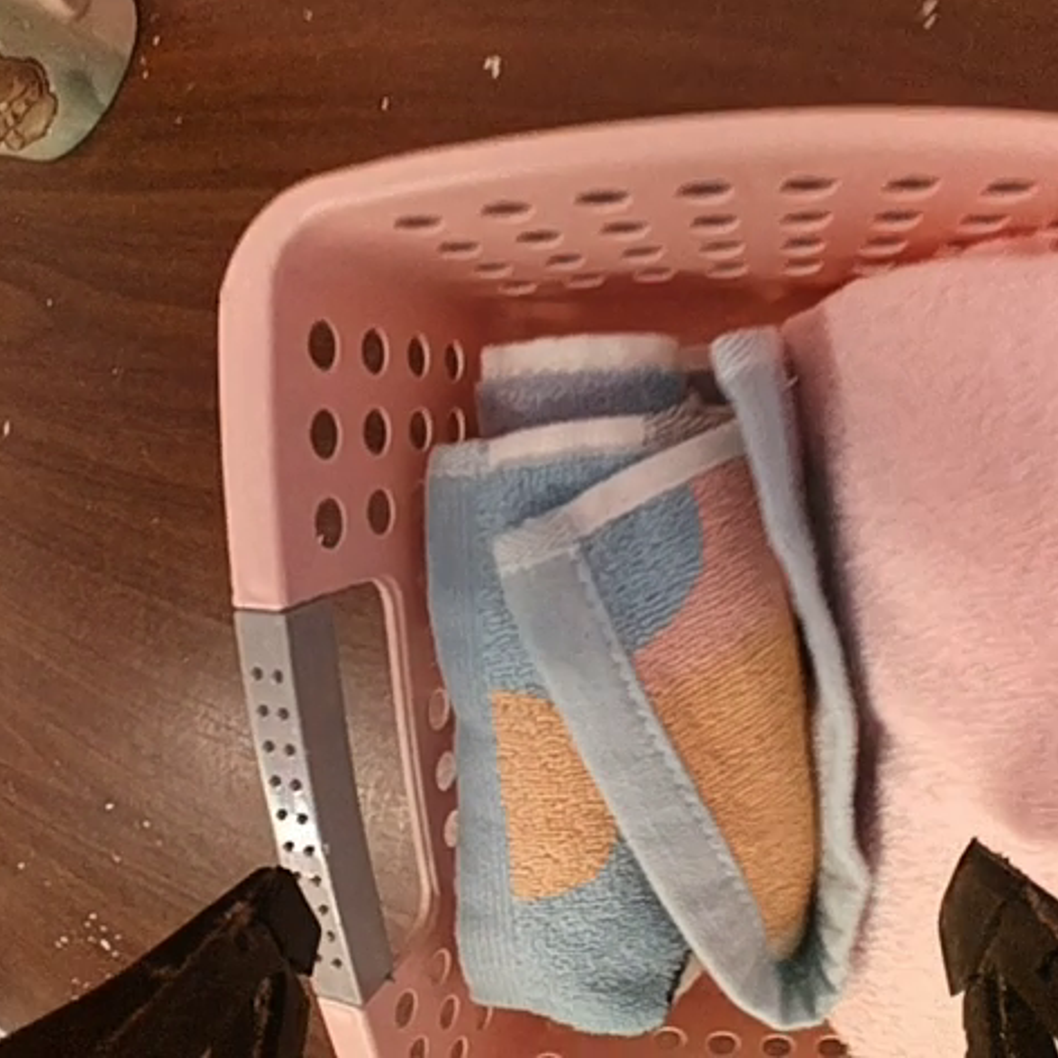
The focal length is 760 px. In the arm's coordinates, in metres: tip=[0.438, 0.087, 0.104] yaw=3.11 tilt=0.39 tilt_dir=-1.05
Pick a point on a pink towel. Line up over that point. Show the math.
Pink towel: pixel (1016, 416)
Spot straight below the gripper: (667, 826)
Offset right in the image: about 0.052 m
Offset up in the image: about 0.067 m
Image right, in the arm's axes = (cos(yaw), sin(yaw)) = (cos(3.11), sin(3.11)) = (-1.000, 0.032)
Image up, in the arm's axes = (-sin(yaw), cos(yaw)) = (-0.032, -1.000)
Move = offset right * image right + offset up * image up = 0.052 * (-1.000, 0.032) + 0.067 * (-0.032, -1.000) = (-0.054, -0.065) m
Target = tip + move = (0.438, 0.087) + (-0.054, -0.065) = (0.384, 0.022) m
Distance to move = sqrt((-0.054)^2 + (-0.065)^2) = 0.085 m
Lined up already (within 0.02 m)? 0.085 >= 0.02, so no
